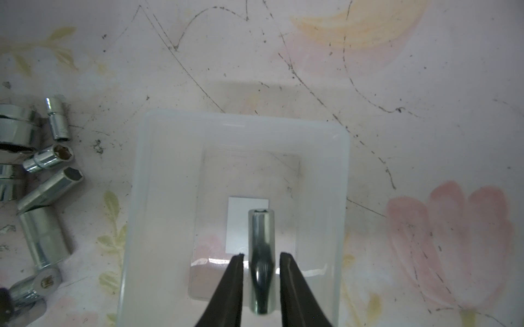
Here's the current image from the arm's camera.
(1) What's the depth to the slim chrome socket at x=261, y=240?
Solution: approximately 3.4 inches
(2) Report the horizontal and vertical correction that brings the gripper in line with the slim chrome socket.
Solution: right 0.0 inches and up 0.7 inches
